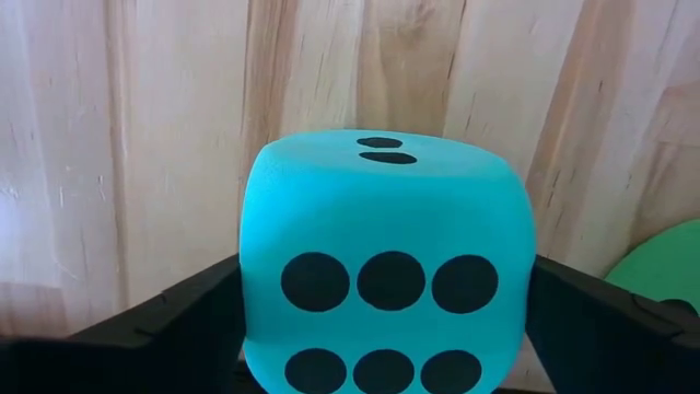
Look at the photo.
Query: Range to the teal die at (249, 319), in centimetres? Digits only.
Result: 9
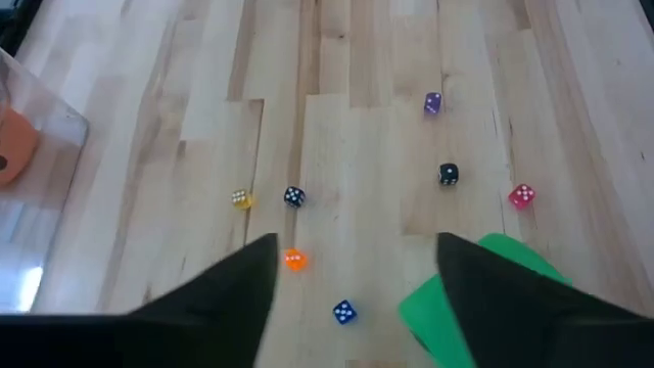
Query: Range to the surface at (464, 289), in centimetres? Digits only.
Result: 9
